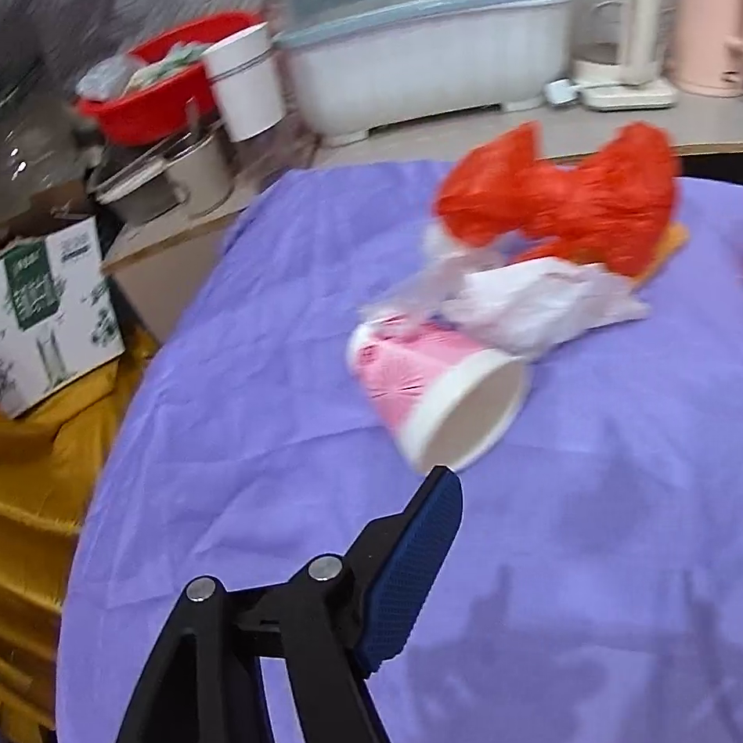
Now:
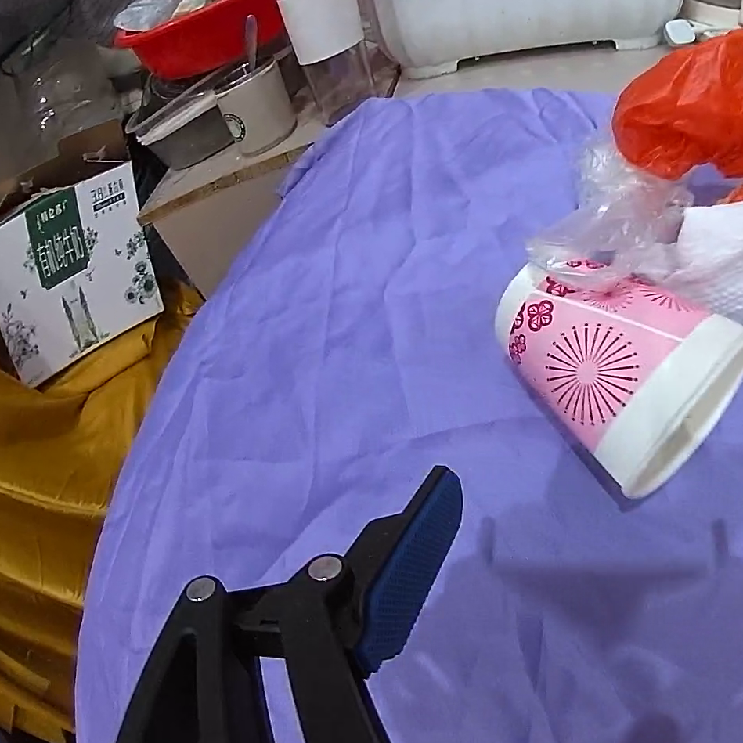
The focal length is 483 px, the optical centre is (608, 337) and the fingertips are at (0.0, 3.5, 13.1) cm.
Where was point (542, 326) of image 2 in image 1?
[370, 362]
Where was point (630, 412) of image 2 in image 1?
[414, 420]
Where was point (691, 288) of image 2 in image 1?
[486, 330]
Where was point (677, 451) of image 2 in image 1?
[457, 457]
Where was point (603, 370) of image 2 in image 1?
[401, 393]
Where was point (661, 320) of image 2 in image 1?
[444, 355]
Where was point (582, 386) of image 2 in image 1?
[388, 404]
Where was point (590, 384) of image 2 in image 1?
[393, 403]
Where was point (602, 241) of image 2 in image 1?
[437, 297]
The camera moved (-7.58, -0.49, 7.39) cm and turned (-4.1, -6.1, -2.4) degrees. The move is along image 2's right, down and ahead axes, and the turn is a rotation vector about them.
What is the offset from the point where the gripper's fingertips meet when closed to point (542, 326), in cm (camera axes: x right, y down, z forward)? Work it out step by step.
In image 1: (370, 362)
Lens distortion: too large to triangulate
Depth ≈ 17.1 cm
Right of the camera = (x − centre x) × depth ÷ focal length = (542 − 608) × 17.1 ÷ 483 = -2.3 cm
Down from the camera = (y − centre y) × depth ÷ focal length = (326 − 337) × 17.1 ÷ 483 = -0.4 cm
Offset = (right, down, depth) − fingertips = (-2.3, -0.4, 17.1) − (0.0, 3.5, 13.1) = (-2.3, -3.9, 4.0) cm
Would the fingertips close on that exact spot? no
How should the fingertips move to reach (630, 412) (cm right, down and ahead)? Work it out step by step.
In image 1: (414, 420)
Lens distortion: too large to triangulate
Depth ≈ 14.9 cm
Right of the camera = (x − centre x) × depth ÷ focal length = (630 − 608) × 14.9 ÷ 483 = 0.7 cm
Down from the camera = (y − centre y) × depth ÷ focal length = (412 − 337) × 14.9 ÷ 483 = 2.3 cm
Offset = (right, down, depth) − fingertips = (0.7, 2.3, 14.9) − (0.0, 3.5, 13.1) = (0.7, -1.2, 1.8) cm
Would the fingertips close on that exact spot? no
